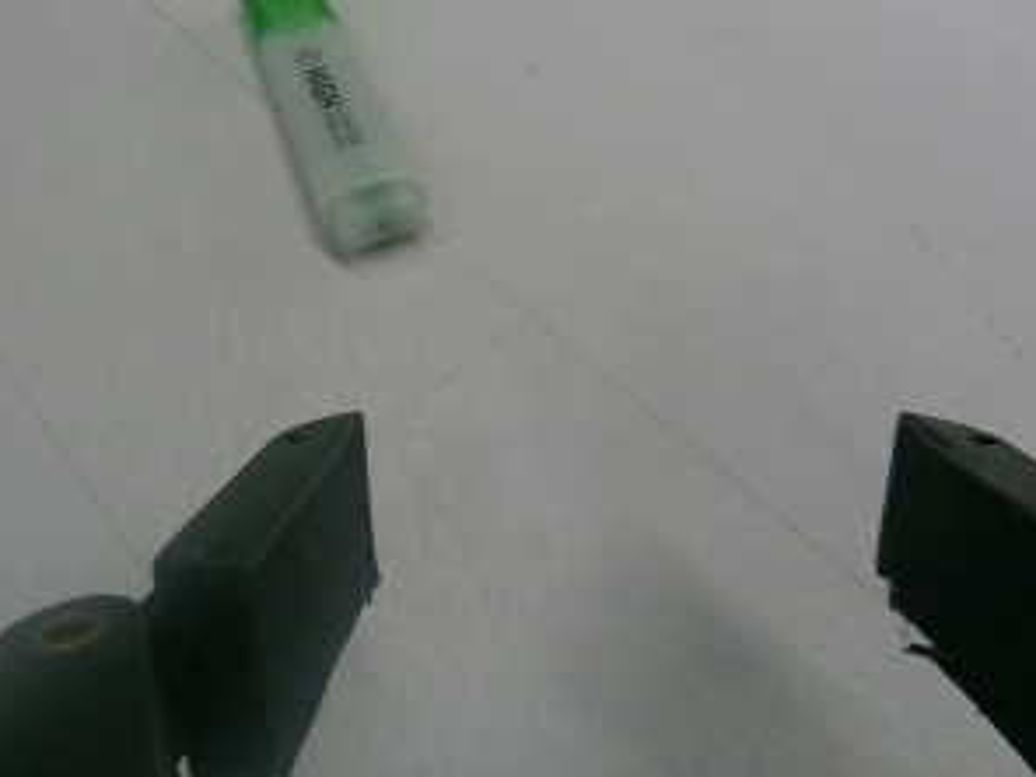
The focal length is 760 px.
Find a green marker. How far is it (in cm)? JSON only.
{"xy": [355, 166], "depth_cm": 17.7}
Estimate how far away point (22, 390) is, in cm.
16.2
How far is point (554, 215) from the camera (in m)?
0.191
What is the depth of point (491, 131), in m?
0.208
